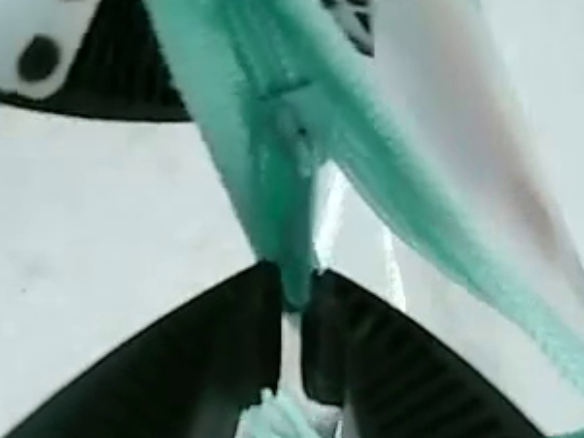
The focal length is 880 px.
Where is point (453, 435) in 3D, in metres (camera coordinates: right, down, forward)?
(0.018, 0.024, 0.101)

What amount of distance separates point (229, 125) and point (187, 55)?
0.014m

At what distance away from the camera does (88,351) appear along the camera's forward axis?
282 millimetres

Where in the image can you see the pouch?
[468,167]

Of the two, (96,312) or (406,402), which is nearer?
(406,402)

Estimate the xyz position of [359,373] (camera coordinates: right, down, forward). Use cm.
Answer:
(0.9, 2.0, 11.4)

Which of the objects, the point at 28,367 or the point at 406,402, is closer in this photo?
the point at 406,402

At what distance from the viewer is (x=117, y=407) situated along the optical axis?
0.347 feet

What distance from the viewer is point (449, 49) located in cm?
31.4

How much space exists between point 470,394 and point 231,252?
0.194 metres

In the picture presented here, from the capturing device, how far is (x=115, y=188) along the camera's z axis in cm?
27.6

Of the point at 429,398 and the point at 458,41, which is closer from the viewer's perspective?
the point at 429,398

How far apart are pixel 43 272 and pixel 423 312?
5.70 inches

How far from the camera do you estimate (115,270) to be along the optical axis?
0.281 meters

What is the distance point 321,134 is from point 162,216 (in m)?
0.139

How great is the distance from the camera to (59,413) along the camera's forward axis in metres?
0.104

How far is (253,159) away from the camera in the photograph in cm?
15.3

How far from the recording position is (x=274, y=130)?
15.3 cm
